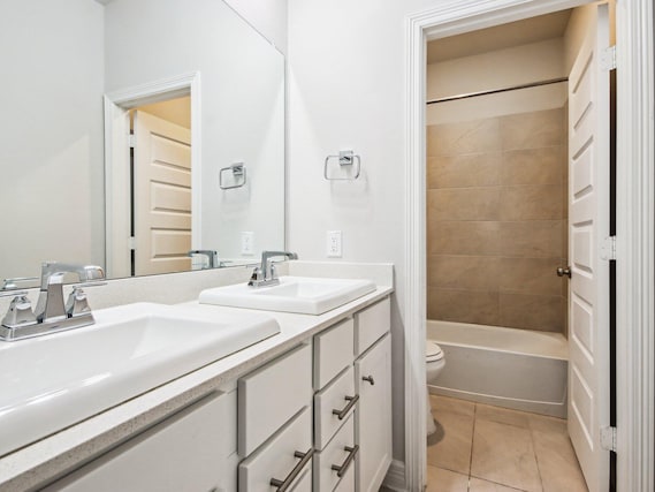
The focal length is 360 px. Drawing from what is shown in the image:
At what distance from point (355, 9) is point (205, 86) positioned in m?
0.80

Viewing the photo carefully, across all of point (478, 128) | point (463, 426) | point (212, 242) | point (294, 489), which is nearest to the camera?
point (294, 489)

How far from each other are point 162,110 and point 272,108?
26.8 inches

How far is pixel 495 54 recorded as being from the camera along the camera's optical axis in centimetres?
285

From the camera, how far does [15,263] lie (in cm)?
81

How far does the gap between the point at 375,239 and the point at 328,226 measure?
0.24 m

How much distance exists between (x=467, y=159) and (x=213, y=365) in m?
2.91

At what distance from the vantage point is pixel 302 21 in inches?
69.4

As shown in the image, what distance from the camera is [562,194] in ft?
8.75

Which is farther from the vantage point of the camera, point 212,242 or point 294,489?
point 212,242

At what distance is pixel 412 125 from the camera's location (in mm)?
1487

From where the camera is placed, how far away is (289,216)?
70.3 inches

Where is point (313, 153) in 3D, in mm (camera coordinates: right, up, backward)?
(-66, 443, -1719)

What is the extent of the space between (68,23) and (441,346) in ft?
7.95

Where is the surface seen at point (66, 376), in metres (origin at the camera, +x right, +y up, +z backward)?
(-0.49, -0.24, -0.68)

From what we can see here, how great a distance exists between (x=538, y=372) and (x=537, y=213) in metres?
1.23

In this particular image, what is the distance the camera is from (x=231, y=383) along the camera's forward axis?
62cm

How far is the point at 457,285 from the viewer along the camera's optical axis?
3.05 m

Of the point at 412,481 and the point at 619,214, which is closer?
the point at 619,214

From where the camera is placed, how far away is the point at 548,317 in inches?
107

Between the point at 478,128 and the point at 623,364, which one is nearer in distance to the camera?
the point at 623,364

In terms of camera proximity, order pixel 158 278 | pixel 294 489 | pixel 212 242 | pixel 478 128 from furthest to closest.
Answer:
pixel 478 128 → pixel 212 242 → pixel 158 278 → pixel 294 489

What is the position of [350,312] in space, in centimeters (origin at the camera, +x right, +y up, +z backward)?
(7, -20, -107)
